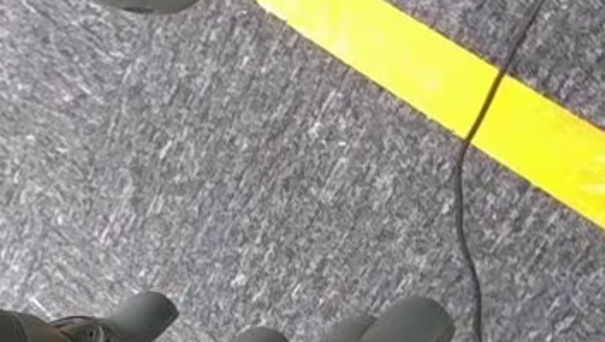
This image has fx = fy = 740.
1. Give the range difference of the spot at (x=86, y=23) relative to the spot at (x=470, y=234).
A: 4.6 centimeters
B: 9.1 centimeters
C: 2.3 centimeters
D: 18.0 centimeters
D: 18.0 centimeters
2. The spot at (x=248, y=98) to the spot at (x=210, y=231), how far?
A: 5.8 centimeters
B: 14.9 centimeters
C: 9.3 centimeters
B: 14.9 centimeters
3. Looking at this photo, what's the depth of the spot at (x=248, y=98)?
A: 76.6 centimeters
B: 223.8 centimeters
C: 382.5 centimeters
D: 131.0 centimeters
A: 76.6 centimeters
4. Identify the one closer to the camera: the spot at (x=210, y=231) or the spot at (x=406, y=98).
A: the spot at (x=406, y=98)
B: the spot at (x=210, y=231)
A: the spot at (x=406, y=98)
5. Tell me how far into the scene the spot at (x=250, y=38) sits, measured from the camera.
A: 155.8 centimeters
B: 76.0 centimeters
B: 76.0 centimeters
